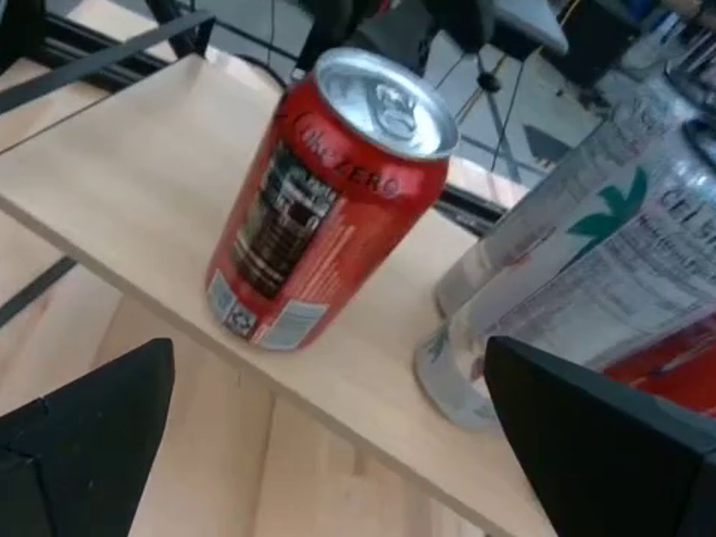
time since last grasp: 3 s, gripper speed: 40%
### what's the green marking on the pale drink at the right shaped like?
it looks like a palm tree or a spray of leaves.

### Tell me the width of the item at (324, 194) in the real world. Tell me briefly.
2.4 inches wide.

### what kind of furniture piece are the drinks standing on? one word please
shelf

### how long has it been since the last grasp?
it's been 3 seconds since the last grasp.

### Check the length of the item at (324, 194). Tell me briefly.
Probably 5.1 inches.

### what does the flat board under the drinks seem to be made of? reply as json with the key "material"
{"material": "wood"}

